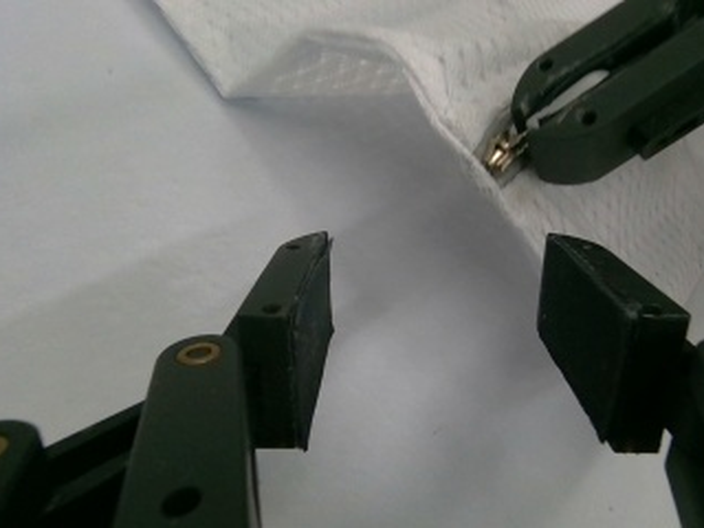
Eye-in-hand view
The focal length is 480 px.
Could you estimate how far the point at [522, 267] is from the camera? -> Roughly 167 millimetres
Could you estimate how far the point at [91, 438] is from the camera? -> Roughly 69 millimetres
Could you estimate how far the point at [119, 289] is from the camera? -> Roughly 129 millimetres
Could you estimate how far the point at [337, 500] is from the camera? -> Roughly 124 millimetres
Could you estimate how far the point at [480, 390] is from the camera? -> Roughly 146 millimetres
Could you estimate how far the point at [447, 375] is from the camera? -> Roughly 145 millimetres
